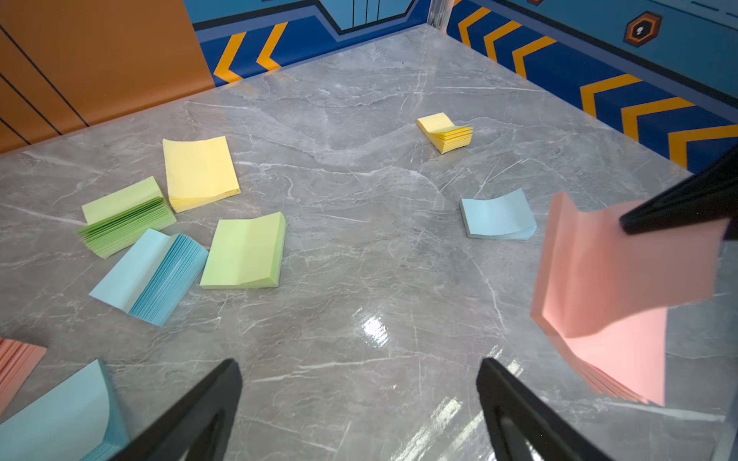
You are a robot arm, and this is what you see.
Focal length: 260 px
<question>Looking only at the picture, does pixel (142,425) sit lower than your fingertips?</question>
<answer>Yes.</answer>
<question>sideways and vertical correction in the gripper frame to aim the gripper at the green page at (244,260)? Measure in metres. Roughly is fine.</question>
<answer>Left: 0.12 metres and down: 0.07 metres.</answer>
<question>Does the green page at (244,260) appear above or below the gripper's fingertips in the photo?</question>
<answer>Above.</answer>
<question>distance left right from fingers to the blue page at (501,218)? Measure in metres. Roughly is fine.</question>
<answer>Right: 0.18 metres.</answer>
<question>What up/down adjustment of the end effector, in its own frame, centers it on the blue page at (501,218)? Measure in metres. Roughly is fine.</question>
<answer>Down: 0.05 metres.</answer>
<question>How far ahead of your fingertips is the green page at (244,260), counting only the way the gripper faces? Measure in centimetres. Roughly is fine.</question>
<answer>17 centimetres.</answer>
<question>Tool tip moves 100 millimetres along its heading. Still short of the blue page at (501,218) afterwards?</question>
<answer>Yes.</answer>
